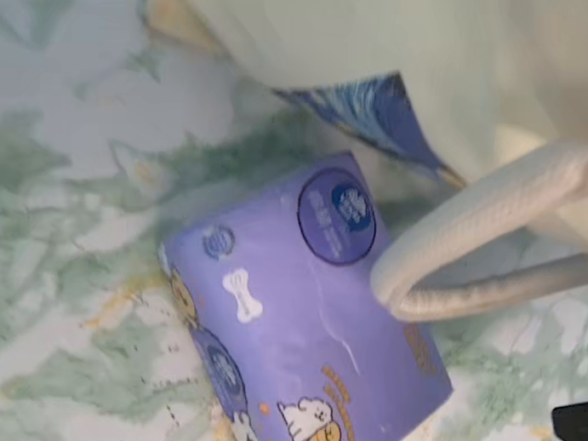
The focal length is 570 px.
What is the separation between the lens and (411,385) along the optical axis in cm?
29.1

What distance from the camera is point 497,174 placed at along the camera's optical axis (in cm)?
14.5

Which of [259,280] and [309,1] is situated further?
[259,280]

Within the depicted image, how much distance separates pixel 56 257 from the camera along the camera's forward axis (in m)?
0.29

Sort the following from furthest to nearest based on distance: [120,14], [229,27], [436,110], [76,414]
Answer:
[120,14], [76,414], [229,27], [436,110]

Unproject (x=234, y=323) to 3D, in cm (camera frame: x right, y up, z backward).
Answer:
(-2.3, -4.1, -26.2)

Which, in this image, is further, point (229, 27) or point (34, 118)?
point (34, 118)

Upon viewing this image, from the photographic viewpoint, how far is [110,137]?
0.31 meters

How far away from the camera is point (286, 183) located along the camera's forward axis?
0.28 m

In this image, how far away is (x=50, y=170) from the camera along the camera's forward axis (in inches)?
11.61

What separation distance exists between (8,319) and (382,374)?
0.568ft

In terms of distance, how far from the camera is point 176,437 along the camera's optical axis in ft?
0.99

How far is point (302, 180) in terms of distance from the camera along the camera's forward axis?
0.28m

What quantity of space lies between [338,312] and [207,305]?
0.204 feet

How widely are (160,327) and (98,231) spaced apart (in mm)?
55

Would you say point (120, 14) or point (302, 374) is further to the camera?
point (120, 14)

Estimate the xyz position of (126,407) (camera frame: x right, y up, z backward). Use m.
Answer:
(-0.076, -0.081, -0.295)

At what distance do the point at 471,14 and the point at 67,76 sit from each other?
22.7cm

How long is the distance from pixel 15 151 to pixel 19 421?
0.11 m

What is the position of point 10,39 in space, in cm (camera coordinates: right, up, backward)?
(-13.6, 8.5, -29.5)

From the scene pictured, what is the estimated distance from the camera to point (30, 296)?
284 millimetres

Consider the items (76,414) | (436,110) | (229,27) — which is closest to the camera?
(436,110)

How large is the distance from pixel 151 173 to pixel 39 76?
0.226 ft
